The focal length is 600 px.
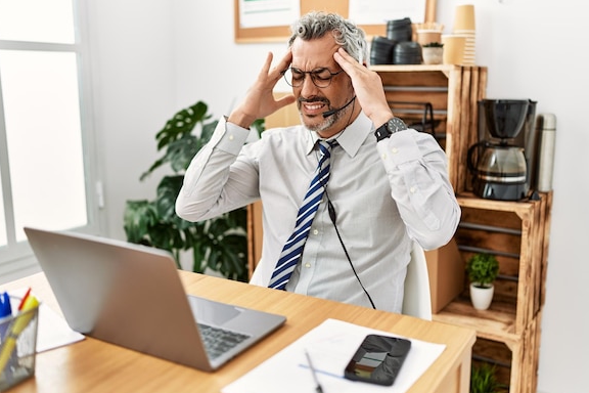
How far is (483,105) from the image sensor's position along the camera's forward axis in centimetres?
224

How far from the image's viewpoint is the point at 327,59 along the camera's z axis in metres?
1.63

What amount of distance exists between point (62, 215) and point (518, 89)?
212cm

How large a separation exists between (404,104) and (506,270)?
2.62 ft

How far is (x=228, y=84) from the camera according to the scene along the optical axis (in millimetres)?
3152

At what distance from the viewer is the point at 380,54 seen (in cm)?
236

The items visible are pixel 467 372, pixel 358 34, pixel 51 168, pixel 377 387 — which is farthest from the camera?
pixel 51 168

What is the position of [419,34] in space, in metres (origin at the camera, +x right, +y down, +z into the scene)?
(0.48, -0.63, 2.33)

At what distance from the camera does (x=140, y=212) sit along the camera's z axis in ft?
9.04

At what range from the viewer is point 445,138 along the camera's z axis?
244 cm

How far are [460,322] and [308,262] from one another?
871mm

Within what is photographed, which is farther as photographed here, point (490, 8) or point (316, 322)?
point (490, 8)

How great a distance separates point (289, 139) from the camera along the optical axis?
1791 mm

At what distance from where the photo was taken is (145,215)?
274 cm

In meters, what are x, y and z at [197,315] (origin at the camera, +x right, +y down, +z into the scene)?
(-0.19, 0.23, 1.16)

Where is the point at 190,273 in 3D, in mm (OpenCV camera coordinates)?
(-251, 186, 1449)

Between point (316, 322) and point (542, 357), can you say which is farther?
point (542, 357)

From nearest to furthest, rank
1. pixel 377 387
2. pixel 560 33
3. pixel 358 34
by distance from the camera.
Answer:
pixel 377 387 < pixel 358 34 < pixel 560 33

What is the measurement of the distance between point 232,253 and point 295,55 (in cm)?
134

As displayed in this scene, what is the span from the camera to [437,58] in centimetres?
226

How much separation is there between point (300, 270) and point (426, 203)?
0.41m

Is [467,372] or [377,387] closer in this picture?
[377,387]

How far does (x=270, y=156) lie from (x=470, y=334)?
0.86 metres
